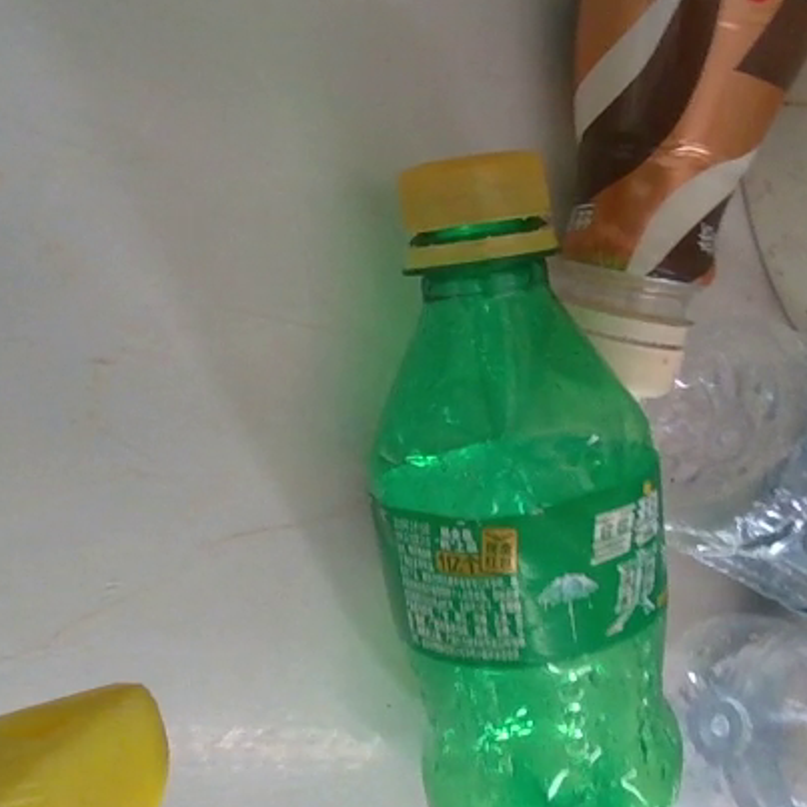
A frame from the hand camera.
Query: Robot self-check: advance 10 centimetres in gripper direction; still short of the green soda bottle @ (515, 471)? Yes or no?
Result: no
